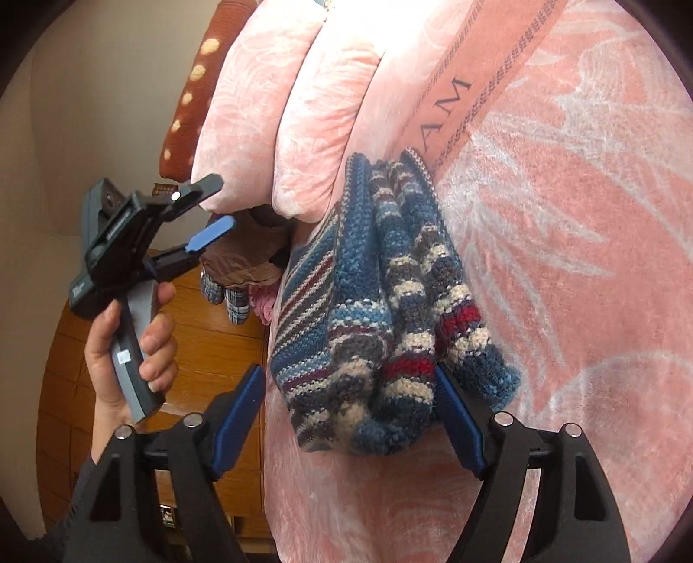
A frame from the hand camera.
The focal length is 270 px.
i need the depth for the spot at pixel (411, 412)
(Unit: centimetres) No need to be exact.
10 centimetres
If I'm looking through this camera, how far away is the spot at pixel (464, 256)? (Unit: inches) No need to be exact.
6 inches
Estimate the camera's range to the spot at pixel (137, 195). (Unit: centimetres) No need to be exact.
14 centimetres
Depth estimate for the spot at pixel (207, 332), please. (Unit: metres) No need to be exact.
2.08 metres
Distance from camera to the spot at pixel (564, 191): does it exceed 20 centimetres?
no
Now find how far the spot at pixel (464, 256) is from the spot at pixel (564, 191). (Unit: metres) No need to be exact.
0.08 metres
